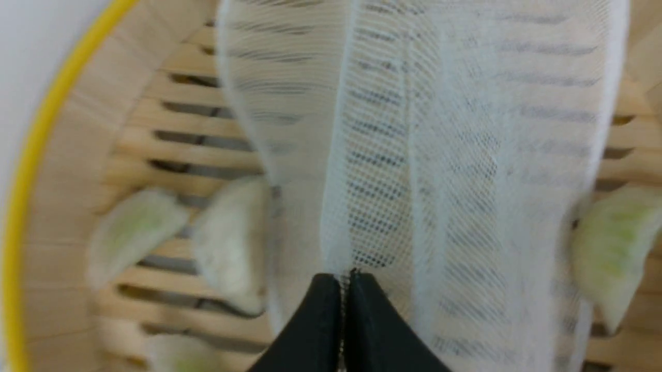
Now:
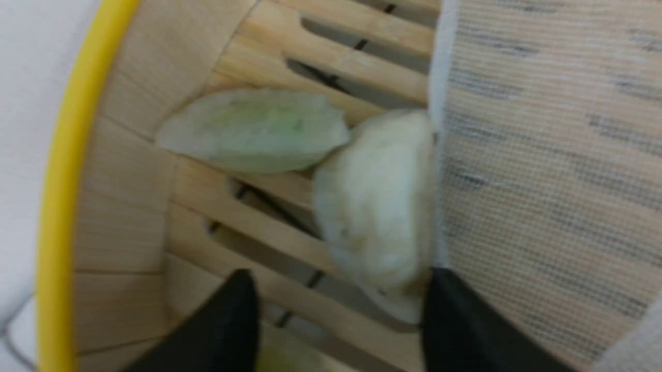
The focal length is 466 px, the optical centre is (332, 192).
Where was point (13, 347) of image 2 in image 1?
out of view
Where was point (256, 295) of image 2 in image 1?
on the gripper
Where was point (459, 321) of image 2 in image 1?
on the gripper
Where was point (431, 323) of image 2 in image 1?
on the gripper
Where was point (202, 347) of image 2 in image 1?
on the gripper
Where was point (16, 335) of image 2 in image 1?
out of view
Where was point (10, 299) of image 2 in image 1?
out of view
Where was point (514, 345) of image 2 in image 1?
on the gripper
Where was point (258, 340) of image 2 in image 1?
on the gripper
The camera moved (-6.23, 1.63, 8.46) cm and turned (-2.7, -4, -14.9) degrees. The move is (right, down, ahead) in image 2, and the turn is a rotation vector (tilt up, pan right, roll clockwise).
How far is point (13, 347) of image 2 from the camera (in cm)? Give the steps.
Same point in image 1: out of view, so can't triangulate
Depth ~ 14.8 cm
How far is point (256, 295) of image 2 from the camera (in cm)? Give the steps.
Same point in image 1: it moves with the camera, so can't triangulate
Depth ~ 11.3 cm
